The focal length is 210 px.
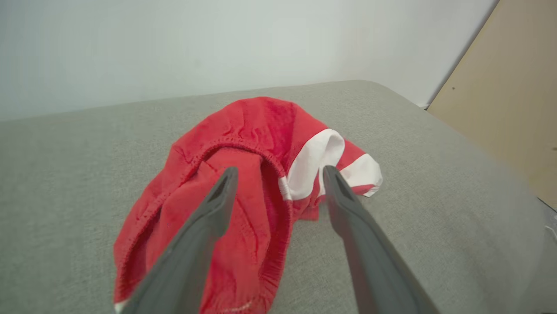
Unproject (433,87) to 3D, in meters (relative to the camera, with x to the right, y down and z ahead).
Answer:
(0.825, -0.429, 1.108)

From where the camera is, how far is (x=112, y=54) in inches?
16.14

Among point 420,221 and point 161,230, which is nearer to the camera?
point 161,230

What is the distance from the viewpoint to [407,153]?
0.349 m

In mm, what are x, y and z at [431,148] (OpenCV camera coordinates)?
(273, -33, 375)

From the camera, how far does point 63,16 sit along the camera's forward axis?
0.338 metres

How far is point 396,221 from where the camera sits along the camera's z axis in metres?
0.250

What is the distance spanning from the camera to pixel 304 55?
630 millimetres

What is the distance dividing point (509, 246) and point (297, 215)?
32.1 centimetres

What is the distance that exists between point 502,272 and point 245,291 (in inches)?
12.92

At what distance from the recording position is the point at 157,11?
40.3 centimetres

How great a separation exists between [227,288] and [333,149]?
5.45 inches

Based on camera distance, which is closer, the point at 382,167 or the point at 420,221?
the point at 420,221

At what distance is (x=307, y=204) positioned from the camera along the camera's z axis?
0.619ft

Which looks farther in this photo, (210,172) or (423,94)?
(423,94)

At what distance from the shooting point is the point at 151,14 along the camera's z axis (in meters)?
0.401

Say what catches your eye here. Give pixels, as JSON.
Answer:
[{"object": "white band", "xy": [313, 162]}]

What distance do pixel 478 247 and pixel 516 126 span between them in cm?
106.5
